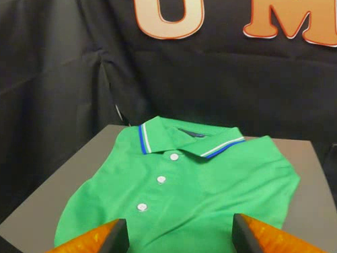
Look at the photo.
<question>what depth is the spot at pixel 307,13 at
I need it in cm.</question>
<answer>I'd estimate 59.9 centimeters.</answer>
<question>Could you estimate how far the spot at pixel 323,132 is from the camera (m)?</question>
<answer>The camera is 0.801 meters from the spot at pixel 323,132.</answer>
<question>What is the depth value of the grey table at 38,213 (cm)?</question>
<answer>About 24.0 centimeters.</answer>
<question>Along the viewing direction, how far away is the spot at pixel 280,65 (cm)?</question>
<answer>Estimated at 75.9 centimeters.</answer>
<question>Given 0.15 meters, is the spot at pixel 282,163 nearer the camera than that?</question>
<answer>no</answer>
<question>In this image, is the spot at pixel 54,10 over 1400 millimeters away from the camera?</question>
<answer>no</answer>
